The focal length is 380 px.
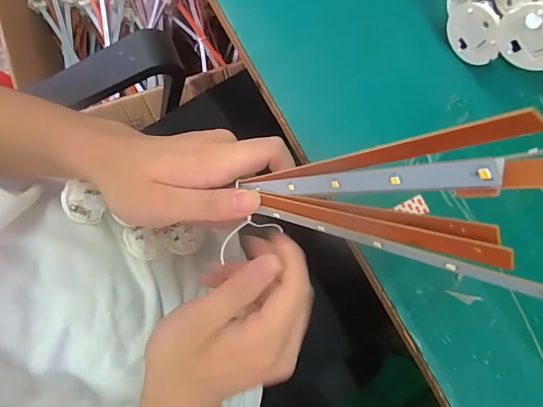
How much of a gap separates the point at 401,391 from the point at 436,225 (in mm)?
605

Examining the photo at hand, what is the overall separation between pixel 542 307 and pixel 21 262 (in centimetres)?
32.7

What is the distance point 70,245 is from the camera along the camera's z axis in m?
0.28

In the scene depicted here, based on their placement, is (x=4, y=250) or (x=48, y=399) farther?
(x=4, y=250)

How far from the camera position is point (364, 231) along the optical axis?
174 mm

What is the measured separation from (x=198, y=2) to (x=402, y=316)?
95.1 cm

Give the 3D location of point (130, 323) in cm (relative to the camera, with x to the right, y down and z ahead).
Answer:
(-10.3, 8.8, 28.1)

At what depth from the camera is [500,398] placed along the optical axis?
0.22 meters

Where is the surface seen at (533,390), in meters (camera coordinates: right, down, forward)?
(0.152, 0.109, 0.219)

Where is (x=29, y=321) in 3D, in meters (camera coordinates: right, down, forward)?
(-0.148, 0.073, 0.237)

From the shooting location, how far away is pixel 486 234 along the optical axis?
5.25 inches

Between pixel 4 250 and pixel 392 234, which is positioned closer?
pixel 392 234

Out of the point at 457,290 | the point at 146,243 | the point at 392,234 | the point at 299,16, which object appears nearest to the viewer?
the point at 392,234

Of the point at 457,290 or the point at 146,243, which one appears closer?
the point at 457,290

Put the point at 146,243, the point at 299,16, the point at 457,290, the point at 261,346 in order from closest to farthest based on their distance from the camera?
the point at 261,346 → the point at 457,290 → the point at 146,243 → the point at 299,16

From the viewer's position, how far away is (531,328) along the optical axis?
0.736ft

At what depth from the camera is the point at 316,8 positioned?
1.700ft

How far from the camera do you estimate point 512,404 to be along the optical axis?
0.714 feet

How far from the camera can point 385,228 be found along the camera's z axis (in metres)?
0.16

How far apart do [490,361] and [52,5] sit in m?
1.01

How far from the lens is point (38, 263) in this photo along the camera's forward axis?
0.848 feet

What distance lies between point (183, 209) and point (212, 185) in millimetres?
22

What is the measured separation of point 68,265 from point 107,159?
0.09m
